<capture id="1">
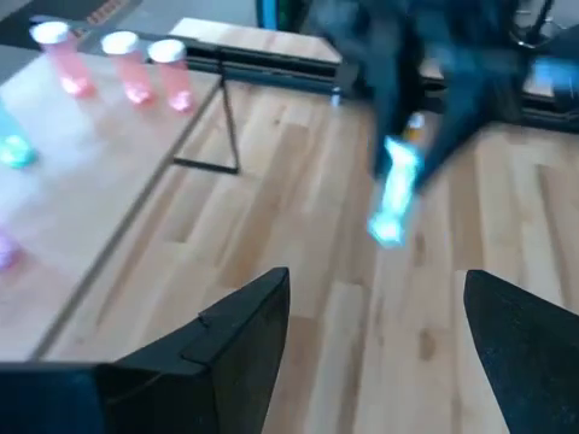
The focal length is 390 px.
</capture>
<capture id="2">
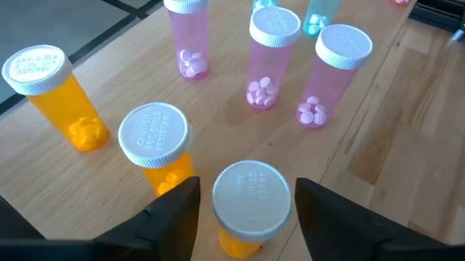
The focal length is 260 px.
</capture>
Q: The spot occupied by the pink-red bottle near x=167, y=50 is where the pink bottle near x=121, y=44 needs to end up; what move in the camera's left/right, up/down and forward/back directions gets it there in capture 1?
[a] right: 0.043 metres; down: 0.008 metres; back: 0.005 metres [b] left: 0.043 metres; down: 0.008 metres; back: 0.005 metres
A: a
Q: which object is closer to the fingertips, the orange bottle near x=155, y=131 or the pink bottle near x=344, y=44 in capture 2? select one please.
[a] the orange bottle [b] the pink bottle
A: a
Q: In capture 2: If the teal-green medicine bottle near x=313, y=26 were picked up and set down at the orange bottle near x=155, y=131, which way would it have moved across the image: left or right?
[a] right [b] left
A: b
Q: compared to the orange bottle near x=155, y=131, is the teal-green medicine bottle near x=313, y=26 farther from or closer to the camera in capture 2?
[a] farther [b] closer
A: a
